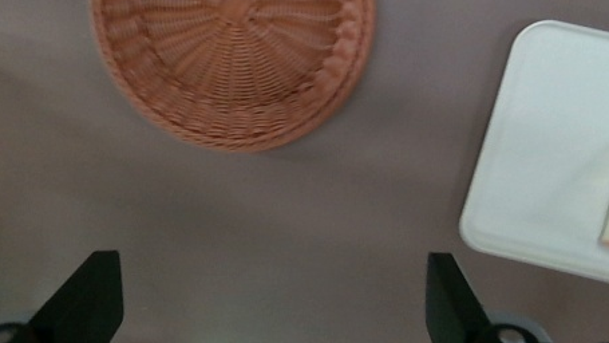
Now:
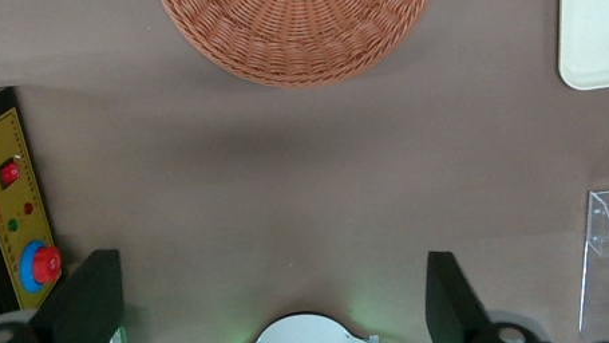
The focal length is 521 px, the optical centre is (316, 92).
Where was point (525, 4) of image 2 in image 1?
[445, 144]
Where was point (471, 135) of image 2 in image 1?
[355, 252]
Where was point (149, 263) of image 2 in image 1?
[13, 253]
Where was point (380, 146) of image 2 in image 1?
[263, 228]
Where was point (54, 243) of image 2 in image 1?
out of view
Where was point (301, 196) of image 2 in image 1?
[174, 246]
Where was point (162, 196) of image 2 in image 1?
[45, 195]
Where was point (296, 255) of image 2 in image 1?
[151, 301]
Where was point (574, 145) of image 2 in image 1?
hidden
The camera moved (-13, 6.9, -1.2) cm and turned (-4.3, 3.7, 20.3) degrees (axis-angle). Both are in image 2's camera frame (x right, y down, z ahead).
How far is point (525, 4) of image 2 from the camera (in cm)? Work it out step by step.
In image 1: (445, 144)
Lens distortion: small
Without the rotation = (445, 144) rotated by (4.3, -3.7, -20.3) degrees = (413, 64)
Parallax in x = 413 − 525 = -112 px
Pixels from centre = 413 − 316 = 97 px
Depth = (focal length × move right − pixels from centre × move ahead) ÷ parallax = (521 × (-13) − 97 × (-1.2)) ÷ (-112) = (-6773 − (-116.4)) ÷ (-112) = -6656.6 ÷ (-112) = 59.4 cm
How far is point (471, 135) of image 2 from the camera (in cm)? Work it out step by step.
In image 1: (355, 252)
Lens distortion: small
Without the rotation = (355, 252) rotated by (4.3, -3.7, -20.3) degrees = (367, 193)
Parallax in x = 367 − 471 = -104 px
Pixels from centre = 367 − 316 = 51 px
Depth = (focal length × move right − pixels from centre × move ahead) ÷ parallax = (521 × (-13) − 51 × (-1.2)) ÷ (-104) = (-6773 − (-61.2)) ÷ (-104) = -6711.8 ÷ (-104) = 64.5 cm
